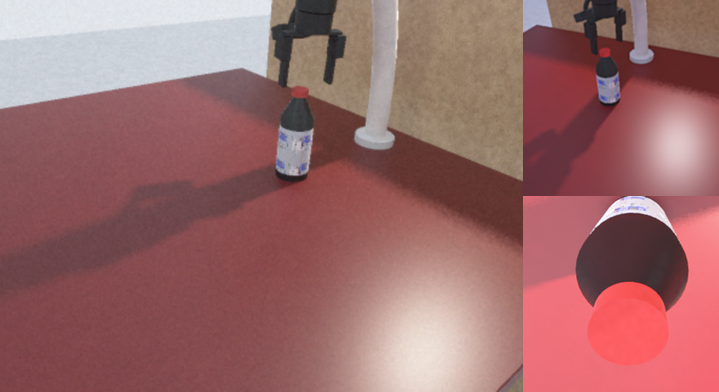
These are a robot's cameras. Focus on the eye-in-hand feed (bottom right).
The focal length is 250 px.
The three-part move needed to put the fingertips on the bottle @ (634, 258) is 0.2 cm left, 2.5 cm up and 4.0 cm forward.
